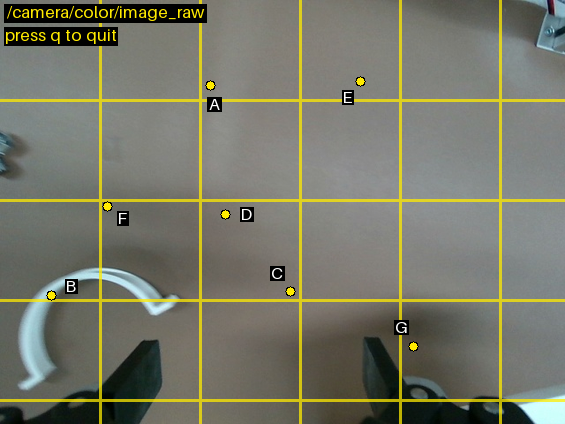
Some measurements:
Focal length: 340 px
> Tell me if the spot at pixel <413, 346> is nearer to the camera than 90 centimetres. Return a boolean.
true
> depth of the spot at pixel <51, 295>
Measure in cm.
approximately 40.2 centimetres
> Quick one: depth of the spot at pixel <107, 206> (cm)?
approximately 40.4 centimetres
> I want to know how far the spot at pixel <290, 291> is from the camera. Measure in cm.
approximately 43.4 centimetres
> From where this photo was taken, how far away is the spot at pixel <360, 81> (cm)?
approximately 41.4 centimetres
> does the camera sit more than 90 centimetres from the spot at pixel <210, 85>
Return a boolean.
false
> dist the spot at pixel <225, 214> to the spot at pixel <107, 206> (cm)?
approximately 14.0 centimetres
